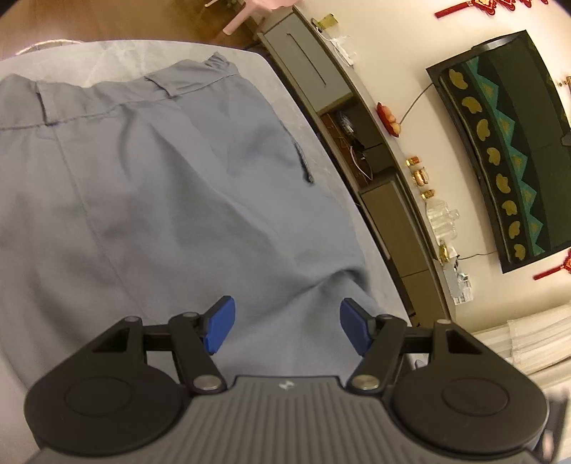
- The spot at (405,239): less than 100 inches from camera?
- yes
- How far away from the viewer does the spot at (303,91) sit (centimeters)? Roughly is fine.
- 132 centimeters
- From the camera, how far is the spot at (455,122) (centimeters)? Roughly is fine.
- 124 centimeters
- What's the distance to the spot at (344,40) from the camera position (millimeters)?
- 1334 millimeters
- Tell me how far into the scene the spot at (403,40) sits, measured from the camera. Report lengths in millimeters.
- 1182 millimeters
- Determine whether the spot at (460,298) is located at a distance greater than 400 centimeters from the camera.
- no
